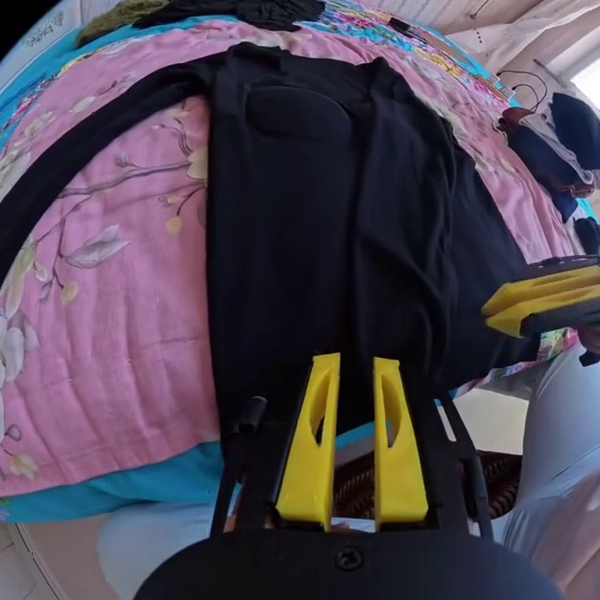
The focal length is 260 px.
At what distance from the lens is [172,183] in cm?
22.5

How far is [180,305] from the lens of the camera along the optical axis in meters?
0.191

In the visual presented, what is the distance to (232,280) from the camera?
19.7cm

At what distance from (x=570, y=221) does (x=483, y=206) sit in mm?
521

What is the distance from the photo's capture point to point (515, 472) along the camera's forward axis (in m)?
0.273

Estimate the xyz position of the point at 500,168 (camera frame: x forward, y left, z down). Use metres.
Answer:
(0.393, -0.375, -0.294)

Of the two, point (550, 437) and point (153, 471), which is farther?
point (550, 437)

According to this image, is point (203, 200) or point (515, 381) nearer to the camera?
point (203, 200)

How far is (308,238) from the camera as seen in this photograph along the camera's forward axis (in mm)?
222

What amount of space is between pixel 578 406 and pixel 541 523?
0.776 feet

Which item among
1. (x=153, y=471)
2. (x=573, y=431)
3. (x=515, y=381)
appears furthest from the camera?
(x=515, y=381)

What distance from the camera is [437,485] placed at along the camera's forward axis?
0.050m

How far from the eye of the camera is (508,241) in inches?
11.70

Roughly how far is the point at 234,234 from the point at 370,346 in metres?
0.144

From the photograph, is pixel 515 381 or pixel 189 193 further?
pixel 515 381

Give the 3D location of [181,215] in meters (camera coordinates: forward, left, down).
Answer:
(0.217, 0.105, -0.076)

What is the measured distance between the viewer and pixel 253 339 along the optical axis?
0.621 ft

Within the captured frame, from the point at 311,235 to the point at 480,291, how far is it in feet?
0.665

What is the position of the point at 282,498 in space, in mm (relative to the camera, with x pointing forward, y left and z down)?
(56, 7, 52)

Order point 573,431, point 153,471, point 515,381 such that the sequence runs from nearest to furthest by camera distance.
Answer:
point 153,471 < point 573,431 < point 515,381

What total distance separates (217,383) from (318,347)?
0.081 m

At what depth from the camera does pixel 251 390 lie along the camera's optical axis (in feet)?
0.583

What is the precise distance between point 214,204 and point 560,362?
610 mm
